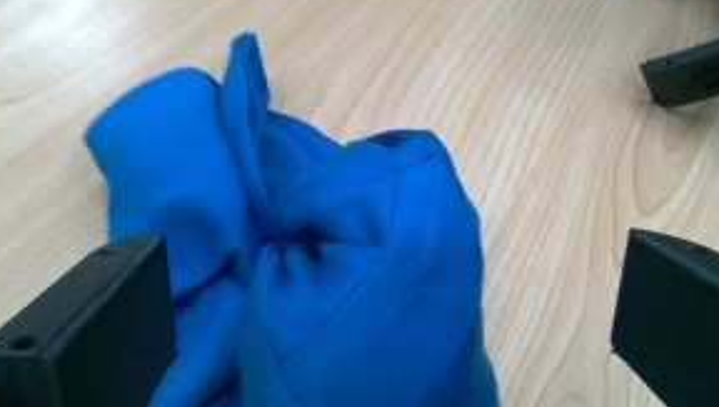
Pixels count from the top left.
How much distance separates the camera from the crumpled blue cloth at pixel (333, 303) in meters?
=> roughly 0.092 m
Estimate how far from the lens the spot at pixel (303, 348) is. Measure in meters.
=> roughly 0.091 m
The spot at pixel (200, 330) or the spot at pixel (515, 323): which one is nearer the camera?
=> the spot at pixel (200, 330)
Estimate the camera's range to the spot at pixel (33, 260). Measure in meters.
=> roughly 0.169 m
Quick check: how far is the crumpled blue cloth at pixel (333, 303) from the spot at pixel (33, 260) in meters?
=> roughly 0.127 m
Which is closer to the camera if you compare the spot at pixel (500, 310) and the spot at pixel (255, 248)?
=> the spot at pixel (255, 248)
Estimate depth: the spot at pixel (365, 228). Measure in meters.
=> roughly 0.098 m
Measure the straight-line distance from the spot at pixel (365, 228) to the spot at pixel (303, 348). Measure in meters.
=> roughly 0.024 m
